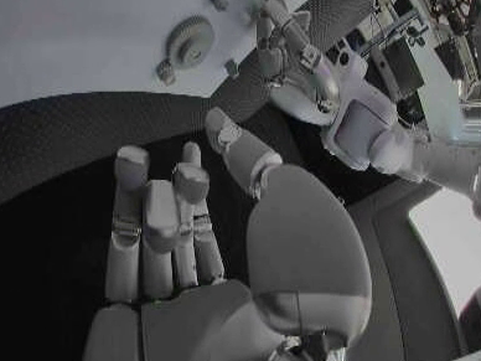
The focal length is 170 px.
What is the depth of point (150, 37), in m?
0.130
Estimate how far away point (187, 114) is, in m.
0.346
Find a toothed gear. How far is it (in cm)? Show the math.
Location: (190, 42)
Endpoints: (190, 17), (190, 66)
Size in pixels = 66 - 17 = 49 px
Physical size ≈ 4.4 cm
Distance from the camera = focal length × physical size / size in pixels = 170 × 4.4 / 49 = 15.3 cm
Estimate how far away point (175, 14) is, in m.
0.124
